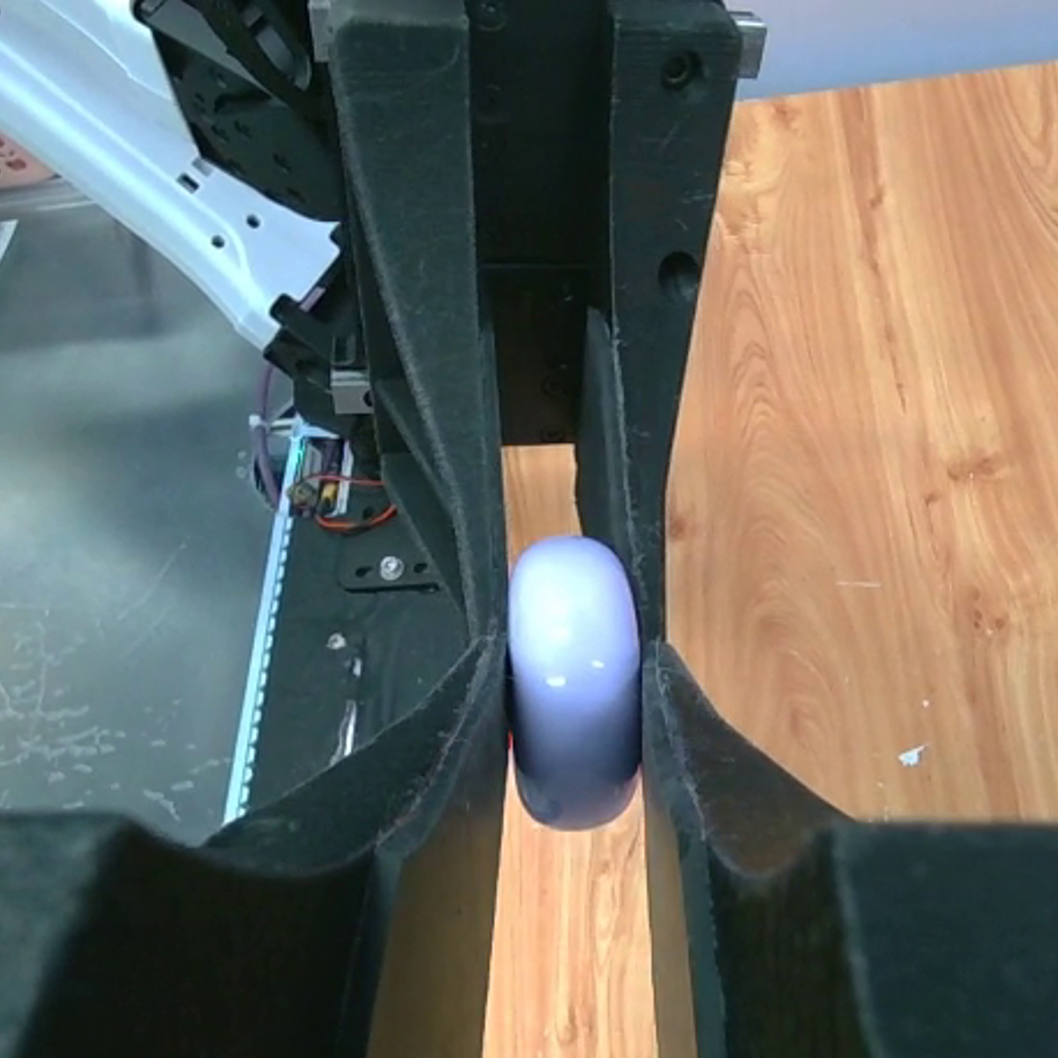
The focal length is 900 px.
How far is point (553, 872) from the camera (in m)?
0.438
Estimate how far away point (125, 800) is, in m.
0.485
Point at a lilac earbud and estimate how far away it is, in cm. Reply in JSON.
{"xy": [574, 629], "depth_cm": 13.2}
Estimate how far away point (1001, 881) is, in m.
0.033
